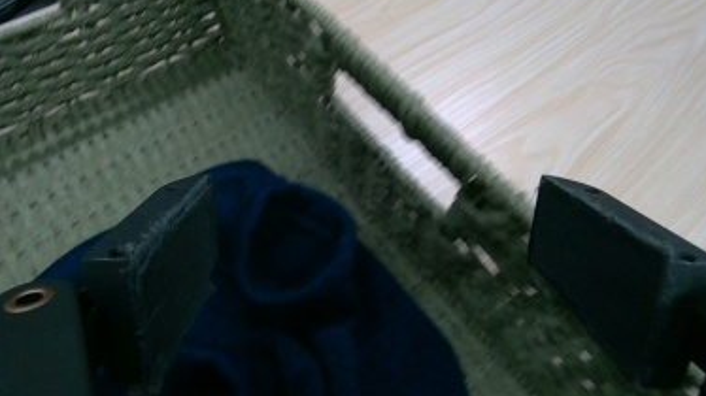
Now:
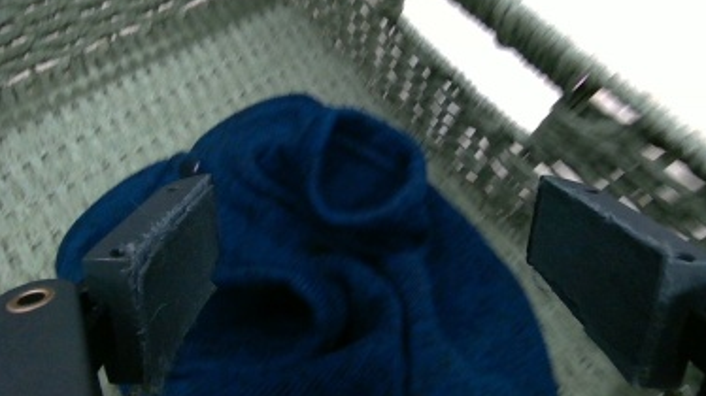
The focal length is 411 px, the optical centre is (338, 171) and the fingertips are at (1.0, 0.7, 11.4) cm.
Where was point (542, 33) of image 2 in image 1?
[438, 133]
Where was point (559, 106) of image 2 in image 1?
[460, 195]
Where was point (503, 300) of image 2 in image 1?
[431, 367]
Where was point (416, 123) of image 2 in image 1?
[357, 188]
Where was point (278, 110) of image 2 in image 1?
[226, 177]
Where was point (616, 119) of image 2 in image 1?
[503, 213]
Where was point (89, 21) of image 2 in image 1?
[48, 89]
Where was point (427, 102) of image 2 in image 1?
[363, 172]
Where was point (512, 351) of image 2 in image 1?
out of view
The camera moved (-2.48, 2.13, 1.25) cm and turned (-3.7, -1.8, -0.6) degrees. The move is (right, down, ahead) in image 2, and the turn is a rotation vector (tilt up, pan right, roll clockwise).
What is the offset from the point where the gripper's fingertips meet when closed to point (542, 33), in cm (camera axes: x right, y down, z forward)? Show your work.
Same point in image 1: (438, 133)
Lens distortion: small
Corrected for the turn = (438, 133) rotated by (3.7, 1.8, 0.6) degrees = (453, 107)
Disparity in x = 453 − 542 = -89 px
Pixels from centre = 453 − 338 = 115 px
Depth = (focal length × move right − pixels from centre × move ahead) ÷ disparity = (411 × (-2.48) − 115 × 1.25) ÷ (-89) = (-1019.28 − 143.75) ÷ (-89) = -1163.03 ÷ (-89) = 13.1 cm
Right of the camera = (x − centre x) × depth ÷ focal length = (542 − 338) × 13.1 ÷ 411 = 6.5 cm
Down from the camera = (y − centre y) × depth ÷ focal length = (33 − 171) × 13.1 ÷ 411 = -4.4 cm
From the fingertips = (right, down, depth) − fingertips = (6.5, -4.4, 13.1) − (1.0, 0.7, 11.4) = (5.5, -5.1, 1.7) cm
Between the fingers? no
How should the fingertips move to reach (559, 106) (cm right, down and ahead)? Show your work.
Same point in image 1: (460, 195)
Lens distortion: small
Corrected for the turn = (460, 195) rotated by (3.7, 1.8, 0.6) degrees = (474, 170)
Disparity in x = 474 − 559 = -85 px
Pixels from centre = 474 − 338 = 136 px
Depth = (focal length × move right − pixels from centre × move ahead) ÷ disparity = (411 × (-2.48) − 136 × 1.25) ÷ (-85) = (-1019.28 − 170) ÷ (-85) = -1189.28 ÷ (-85) = 14.0 cm
Right of the camera = (x − centre x) × depth ÷ focal length = (559 − 338) × 14.0 ÷ 411 = 7.5 cm
Down from the camera = (y − centre y) × depth ÷ focal length = (106 − 171) × 14.0 ÷ 411 = -2.2 cm
From the fingertips = (right, down, depth) − fingertips = (7.5, -2.2, 14.0) − (1.0, 0.7, 11.4) = (6.5, -2.9, 2.6) cm
Between the fingers? no
